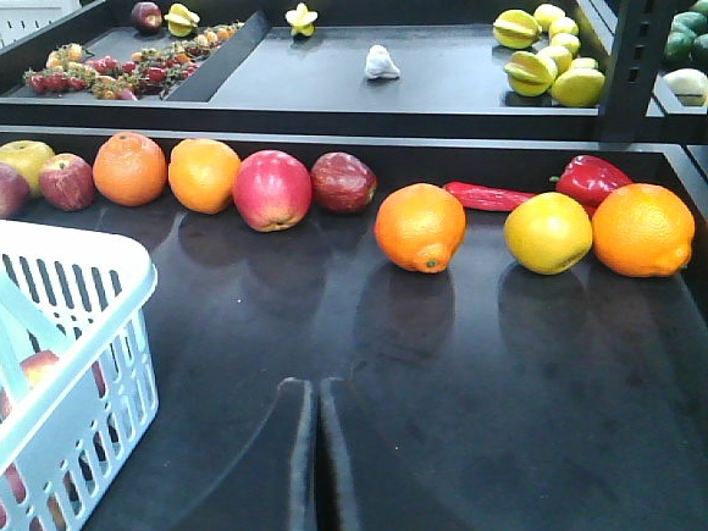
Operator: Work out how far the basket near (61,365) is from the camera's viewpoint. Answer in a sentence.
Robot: That's 13.4 in.
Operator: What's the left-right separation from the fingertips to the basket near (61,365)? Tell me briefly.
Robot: About 5.6 in to the left.
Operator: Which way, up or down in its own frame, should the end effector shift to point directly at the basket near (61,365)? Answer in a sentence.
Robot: It's down.
